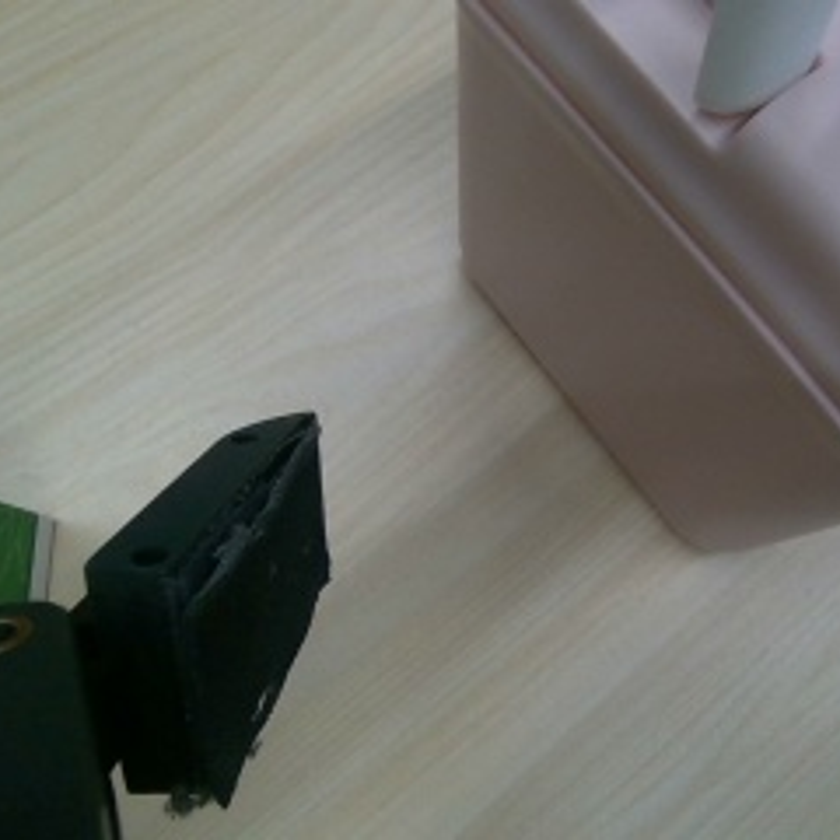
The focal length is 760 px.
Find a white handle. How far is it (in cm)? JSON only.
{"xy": [764, 36], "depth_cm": 10.6}
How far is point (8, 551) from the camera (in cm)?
20.7
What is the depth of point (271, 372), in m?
0.252
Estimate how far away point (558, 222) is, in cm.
17.7
